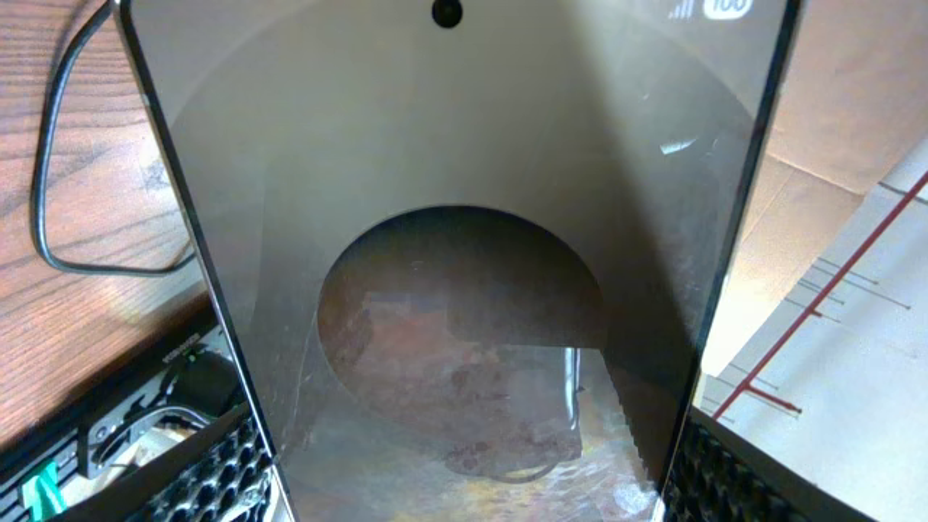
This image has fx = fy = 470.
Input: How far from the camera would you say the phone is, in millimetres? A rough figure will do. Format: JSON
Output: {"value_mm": 63}
